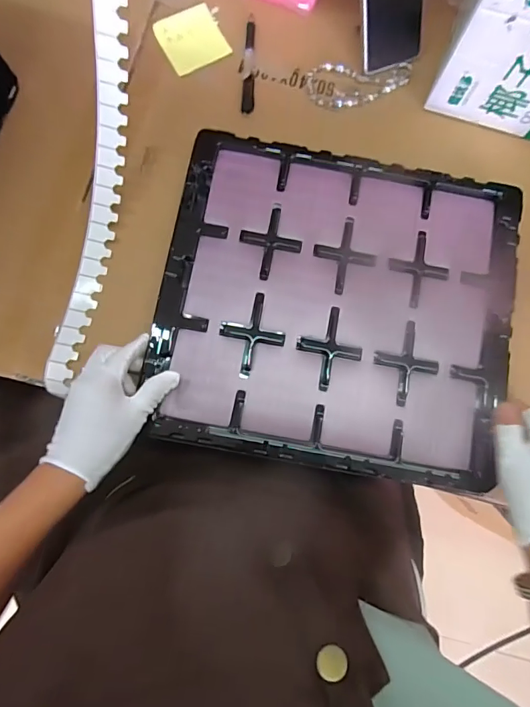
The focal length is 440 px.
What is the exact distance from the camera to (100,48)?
0.390m

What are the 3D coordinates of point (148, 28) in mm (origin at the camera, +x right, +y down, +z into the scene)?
(-144, -402, 528)

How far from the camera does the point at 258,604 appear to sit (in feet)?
0.904

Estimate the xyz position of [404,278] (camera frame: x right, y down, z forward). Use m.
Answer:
(0.150, -0.081, 0.468)

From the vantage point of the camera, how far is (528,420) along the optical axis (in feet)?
1.381

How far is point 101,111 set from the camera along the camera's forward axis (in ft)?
1.398

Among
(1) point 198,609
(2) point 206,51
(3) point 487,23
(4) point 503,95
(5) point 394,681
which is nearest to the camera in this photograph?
(5) point 394,681

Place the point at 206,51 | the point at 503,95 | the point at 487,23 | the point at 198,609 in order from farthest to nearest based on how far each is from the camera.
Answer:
1. the point at 206,51
2. the point at 503,95
3. the point at 487,23
4. the point at 198,609

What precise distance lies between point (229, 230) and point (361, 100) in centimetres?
23.7

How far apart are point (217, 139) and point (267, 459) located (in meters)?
0.349

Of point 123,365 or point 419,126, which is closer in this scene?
point 123,365

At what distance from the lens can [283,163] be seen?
19.01 inches

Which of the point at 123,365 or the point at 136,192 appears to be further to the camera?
the point at 136,192

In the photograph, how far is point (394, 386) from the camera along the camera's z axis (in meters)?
0.454

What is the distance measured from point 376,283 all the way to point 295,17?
363 millimetres

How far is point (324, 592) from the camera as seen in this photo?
27.8cm

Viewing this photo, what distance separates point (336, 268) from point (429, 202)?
133 millimetres

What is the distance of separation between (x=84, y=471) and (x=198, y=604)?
0.162m

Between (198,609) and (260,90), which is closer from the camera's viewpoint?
(198,609)

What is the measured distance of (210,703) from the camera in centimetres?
23.0

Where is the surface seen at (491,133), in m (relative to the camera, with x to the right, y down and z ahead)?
(0.278, -0.270, 0.523)

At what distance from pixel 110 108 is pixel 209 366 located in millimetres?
272

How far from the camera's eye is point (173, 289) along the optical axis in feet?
1.525
